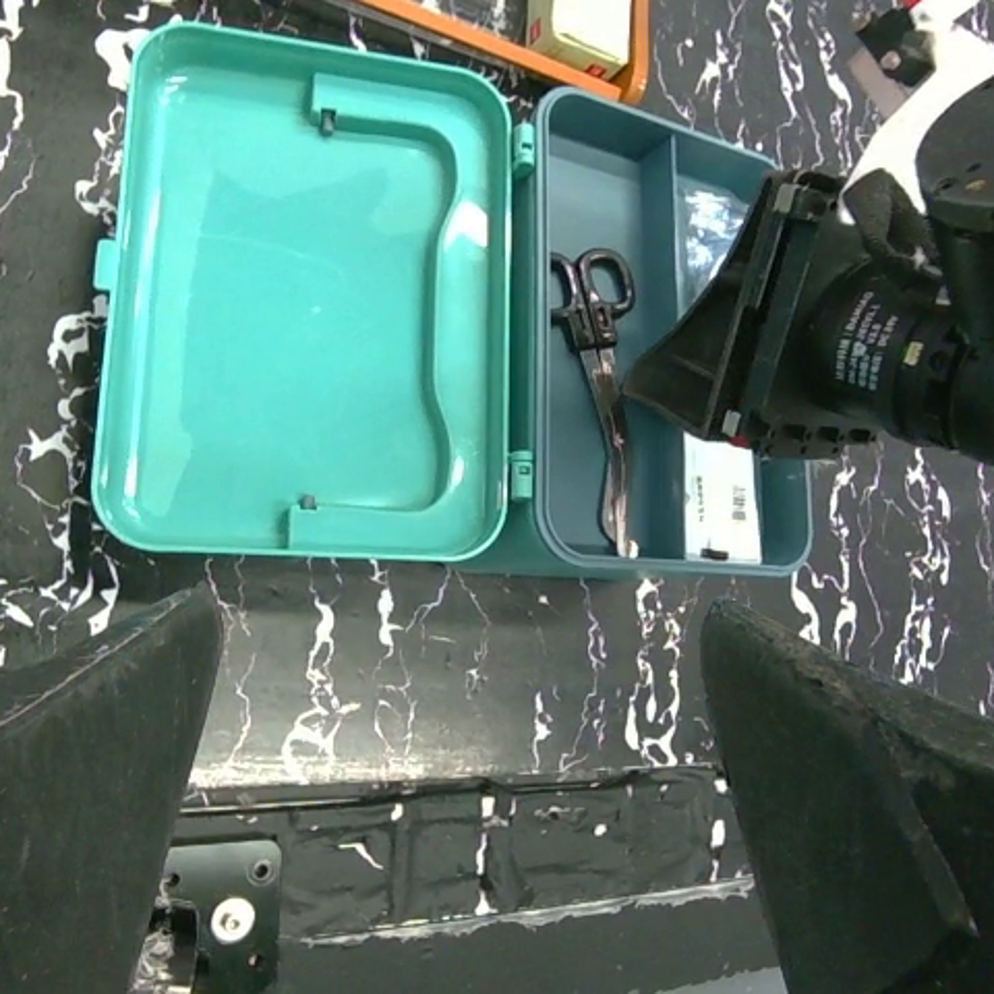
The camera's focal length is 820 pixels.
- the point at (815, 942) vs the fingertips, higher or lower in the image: lower
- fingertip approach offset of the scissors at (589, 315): 0.225 meters
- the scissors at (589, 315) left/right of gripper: right
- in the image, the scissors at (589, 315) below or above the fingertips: above
